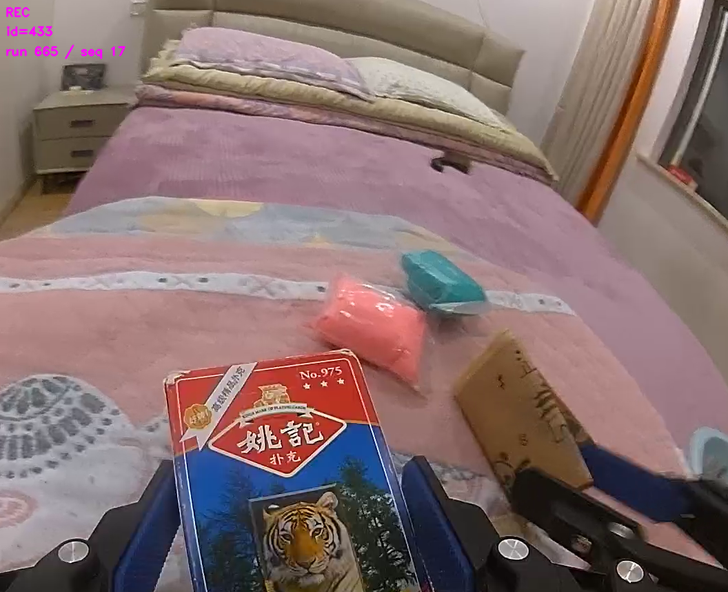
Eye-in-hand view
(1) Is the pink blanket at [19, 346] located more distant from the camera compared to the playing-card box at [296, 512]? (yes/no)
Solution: Yes
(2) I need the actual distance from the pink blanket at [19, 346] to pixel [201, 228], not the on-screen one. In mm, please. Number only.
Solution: 148
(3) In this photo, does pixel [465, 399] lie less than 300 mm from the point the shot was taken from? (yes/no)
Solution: Yes
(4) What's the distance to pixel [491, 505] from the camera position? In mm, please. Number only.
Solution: 171
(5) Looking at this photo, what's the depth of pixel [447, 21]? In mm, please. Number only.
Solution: 1818
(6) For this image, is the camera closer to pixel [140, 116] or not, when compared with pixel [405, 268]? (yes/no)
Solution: No
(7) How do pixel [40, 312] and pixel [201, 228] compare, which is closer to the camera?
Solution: pixel [40, 312]
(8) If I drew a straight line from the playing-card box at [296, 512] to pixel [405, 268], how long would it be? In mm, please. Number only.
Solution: 184
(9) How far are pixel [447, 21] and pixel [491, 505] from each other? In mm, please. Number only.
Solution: 2270
